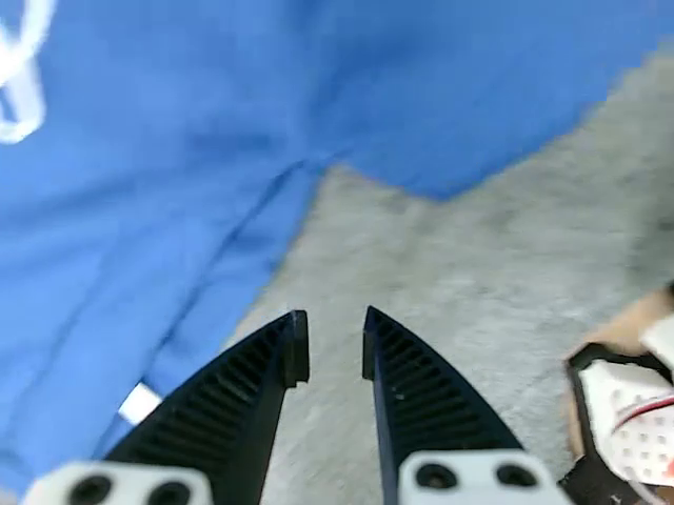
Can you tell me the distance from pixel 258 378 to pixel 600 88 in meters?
0.162

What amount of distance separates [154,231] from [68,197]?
3.7 centimetres

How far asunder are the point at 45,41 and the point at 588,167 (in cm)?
20.9

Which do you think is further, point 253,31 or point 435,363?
point 253,31

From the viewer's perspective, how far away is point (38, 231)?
206mm

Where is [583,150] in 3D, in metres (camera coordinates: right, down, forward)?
(0.100, -0.037, 0.185)

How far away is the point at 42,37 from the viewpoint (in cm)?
17.4

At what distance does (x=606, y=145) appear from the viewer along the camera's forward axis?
0.184 m

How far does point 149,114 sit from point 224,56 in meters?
0.037

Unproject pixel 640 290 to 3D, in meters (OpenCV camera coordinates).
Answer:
(0.136, 0.019, 0.206)

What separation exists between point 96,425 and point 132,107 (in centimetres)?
15.9

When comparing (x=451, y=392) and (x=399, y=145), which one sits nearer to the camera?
(x=451, y=392)

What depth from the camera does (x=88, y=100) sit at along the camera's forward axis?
7.21 inches

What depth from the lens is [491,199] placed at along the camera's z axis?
0.193m

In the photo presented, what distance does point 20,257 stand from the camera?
0.210m

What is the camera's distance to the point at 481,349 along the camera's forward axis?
0.717 feet

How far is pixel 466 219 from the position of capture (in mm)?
196

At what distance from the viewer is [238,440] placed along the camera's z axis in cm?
8.6

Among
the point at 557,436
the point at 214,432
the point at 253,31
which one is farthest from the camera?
the point at 557,436

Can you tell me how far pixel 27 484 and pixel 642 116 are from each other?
1.116 feet

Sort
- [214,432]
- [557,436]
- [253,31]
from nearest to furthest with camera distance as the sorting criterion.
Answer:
[214,432] → [253,31] → [557,436]

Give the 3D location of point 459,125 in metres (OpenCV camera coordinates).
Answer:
(0.052, -0.046, 0.184)

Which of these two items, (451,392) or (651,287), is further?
(651,287)
